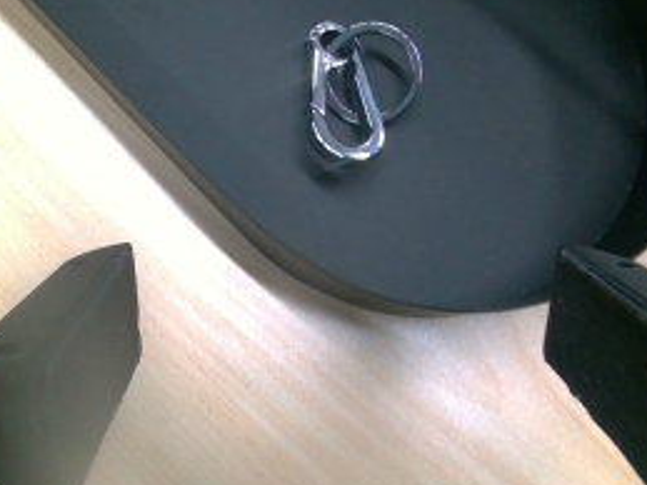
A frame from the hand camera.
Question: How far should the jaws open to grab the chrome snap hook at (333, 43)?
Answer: 32 millimeters

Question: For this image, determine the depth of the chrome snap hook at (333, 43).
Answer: 168 millimeters

